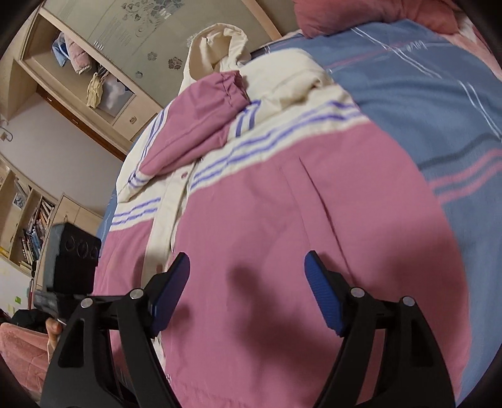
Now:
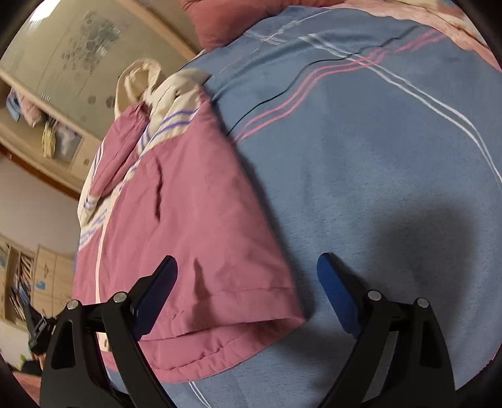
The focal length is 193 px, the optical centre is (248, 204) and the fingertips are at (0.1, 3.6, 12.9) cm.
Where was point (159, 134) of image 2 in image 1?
[302, 127]
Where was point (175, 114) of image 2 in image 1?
[324, 107]
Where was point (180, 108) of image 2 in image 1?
[329, 102]
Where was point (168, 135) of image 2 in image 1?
[316, 131]
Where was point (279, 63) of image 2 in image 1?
[437, 103]
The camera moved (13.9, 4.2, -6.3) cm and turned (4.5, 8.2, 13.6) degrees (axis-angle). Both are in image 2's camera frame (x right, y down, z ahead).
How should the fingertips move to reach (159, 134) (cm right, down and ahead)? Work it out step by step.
Match in image 1: (302, 127)
Lens distortion: too large to triangulate
Estimated depth ≈ 27.7 cm
Right of the camera ≈ -14.5 cm
Down from the camera ≈ -11.4 cm
From the fingertips = (right, down, depth) - fingertips = (-14.5, -11.4, 27.7) - (0.1, 3.6, 12.9) = (-14.6, -15.0, 14.8) cm
Between the fingers? no
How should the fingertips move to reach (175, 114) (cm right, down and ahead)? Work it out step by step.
Match in image 1: (324, 107)
Lens distortion: too large to triangulate
Estimated depth ≈ 27.3 cm
Right of the camera ≈ -11.9 cm
Down from the camera ≈ -14.7 cm
From the fingertips = (right, down, depth) - fingertips = (-11.9, -14.7, 27.3) - (0.1, 3.6, 12.9) = (-12.0, -18.3, 14.4) cm
Between the fingers? no
